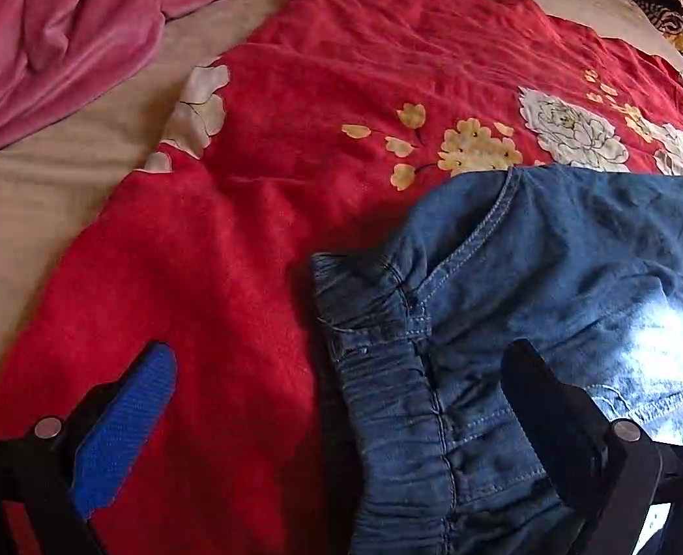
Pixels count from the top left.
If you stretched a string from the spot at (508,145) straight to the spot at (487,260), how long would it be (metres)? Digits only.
0.115
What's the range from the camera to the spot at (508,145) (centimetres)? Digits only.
24.3
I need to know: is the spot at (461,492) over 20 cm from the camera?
No.
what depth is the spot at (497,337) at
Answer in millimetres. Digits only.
157
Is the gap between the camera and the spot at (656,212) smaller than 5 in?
No.
